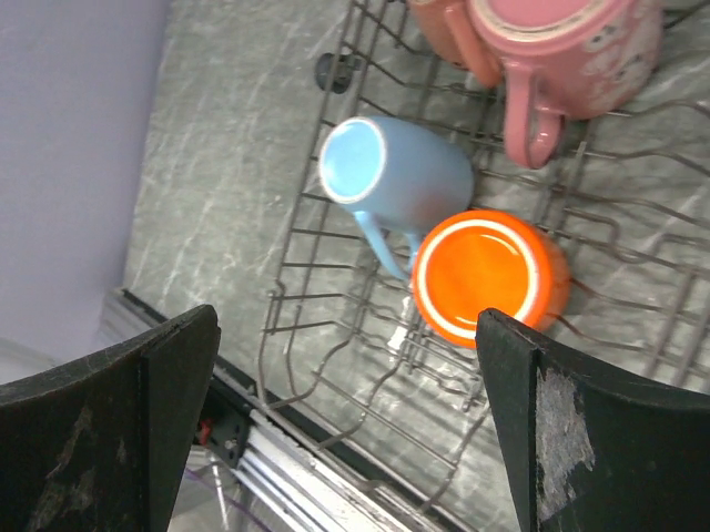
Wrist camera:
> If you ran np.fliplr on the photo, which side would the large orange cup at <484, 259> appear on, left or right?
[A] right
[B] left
B
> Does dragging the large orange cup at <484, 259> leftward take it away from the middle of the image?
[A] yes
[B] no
B
